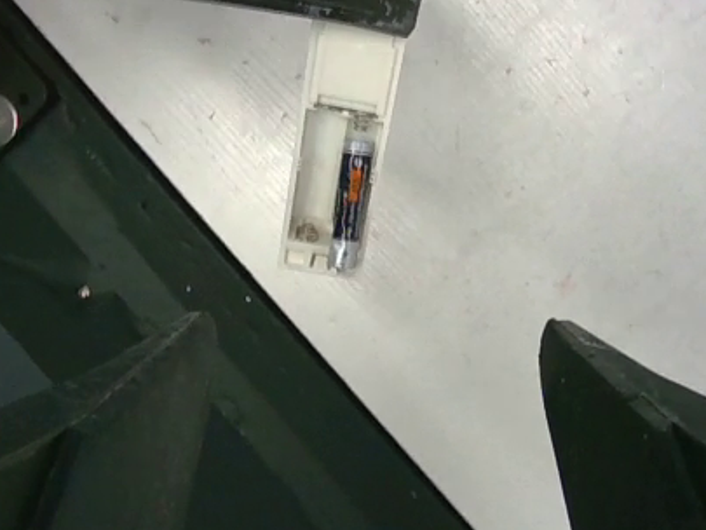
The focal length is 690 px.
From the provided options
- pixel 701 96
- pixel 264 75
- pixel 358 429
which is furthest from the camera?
pixel 358 429

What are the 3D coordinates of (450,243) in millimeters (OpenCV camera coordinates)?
(51, -11, 357)

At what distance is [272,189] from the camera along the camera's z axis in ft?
1.21

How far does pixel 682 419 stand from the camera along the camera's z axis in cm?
8.6

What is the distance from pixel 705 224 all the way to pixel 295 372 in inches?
8.99

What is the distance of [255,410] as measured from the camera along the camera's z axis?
0.40 m

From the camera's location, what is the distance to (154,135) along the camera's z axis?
14.81 inches

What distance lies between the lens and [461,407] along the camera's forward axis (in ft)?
1.22

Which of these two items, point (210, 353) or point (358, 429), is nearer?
point (210, 353)

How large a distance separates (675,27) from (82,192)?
32.3 cm

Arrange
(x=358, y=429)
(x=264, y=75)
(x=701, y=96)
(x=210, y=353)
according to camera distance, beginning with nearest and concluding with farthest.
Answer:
1. (x=210, y=353)
2. (x=701, y=96)
3. (x=264, y=75)
4. (x=358, y=429)

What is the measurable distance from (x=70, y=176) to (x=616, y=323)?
1.006 feet

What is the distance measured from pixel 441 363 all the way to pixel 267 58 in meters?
0.19

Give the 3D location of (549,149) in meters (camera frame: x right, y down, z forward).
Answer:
(0.099, -0.058, 0.338)

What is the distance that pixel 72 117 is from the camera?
1.255ft

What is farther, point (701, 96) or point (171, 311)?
point (171, 311)

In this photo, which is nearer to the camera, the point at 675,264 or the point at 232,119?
the point at 675,264

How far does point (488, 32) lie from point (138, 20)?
7.28 inches

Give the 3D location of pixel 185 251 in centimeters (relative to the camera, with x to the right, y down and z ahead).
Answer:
(-9.2, -0.7, 38.6)

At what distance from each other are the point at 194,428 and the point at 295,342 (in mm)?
248

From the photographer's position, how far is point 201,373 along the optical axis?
5.52 inches

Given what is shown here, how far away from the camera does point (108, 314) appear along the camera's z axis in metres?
0.40

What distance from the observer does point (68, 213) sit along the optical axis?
393 mm
